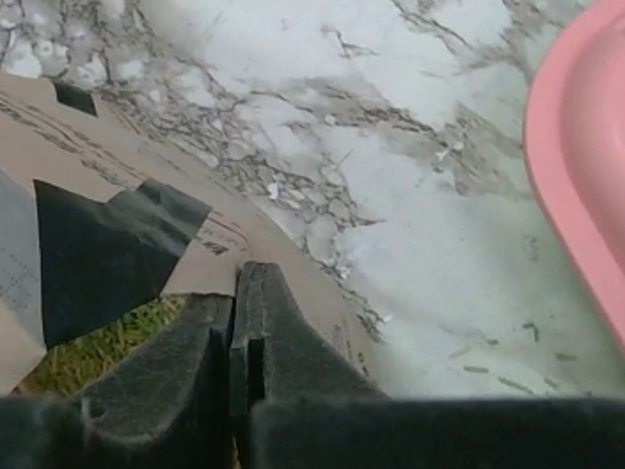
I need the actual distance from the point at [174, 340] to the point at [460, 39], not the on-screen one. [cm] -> 30.0 cm
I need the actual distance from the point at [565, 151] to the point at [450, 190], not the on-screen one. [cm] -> 9.4 cm
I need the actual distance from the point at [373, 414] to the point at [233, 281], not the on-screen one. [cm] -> 9.8 cm
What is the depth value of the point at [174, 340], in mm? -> 101 mm
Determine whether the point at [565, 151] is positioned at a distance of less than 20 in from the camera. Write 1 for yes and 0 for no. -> 1
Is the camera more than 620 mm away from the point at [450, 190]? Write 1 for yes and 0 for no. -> 0
